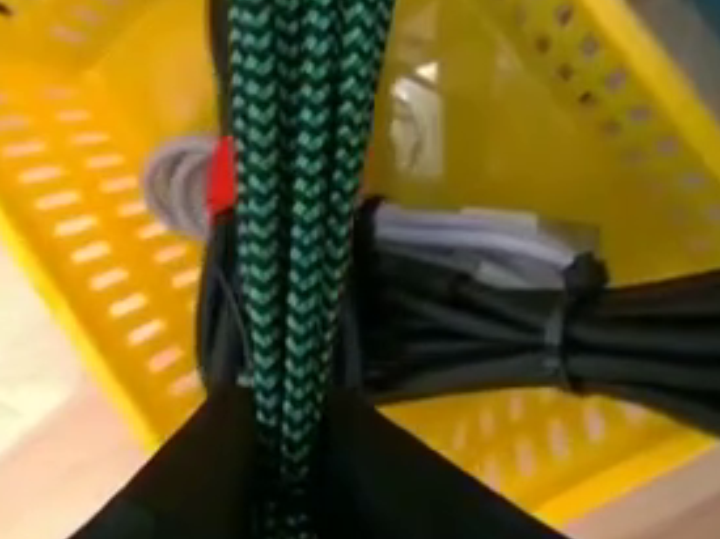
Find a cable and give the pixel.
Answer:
(284, 113)

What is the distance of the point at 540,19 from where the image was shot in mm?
167

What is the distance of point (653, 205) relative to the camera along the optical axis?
18.4cm

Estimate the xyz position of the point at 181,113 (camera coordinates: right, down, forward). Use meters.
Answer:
(-0.043, -0.037, 0.200)

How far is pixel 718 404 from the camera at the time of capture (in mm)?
120

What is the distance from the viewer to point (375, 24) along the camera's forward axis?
0.08 metres

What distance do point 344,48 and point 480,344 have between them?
0.220ft

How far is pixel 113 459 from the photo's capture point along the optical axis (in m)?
0.23

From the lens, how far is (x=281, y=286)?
87 millimetres

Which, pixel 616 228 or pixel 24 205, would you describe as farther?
pixel 616 228

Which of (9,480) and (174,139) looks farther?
(9,480)

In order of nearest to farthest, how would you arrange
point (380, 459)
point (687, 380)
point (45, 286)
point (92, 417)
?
1. point (380, 459)
2. point (687, 380)
3. point (45, 286)
4. point (92, 417)

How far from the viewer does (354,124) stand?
83 mm

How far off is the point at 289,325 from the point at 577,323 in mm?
55

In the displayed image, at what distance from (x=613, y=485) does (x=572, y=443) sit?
1.2 cm

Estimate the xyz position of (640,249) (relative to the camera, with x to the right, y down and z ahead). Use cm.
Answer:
(5.7, -0.4, 18.9)

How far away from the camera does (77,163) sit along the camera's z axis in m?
0.18
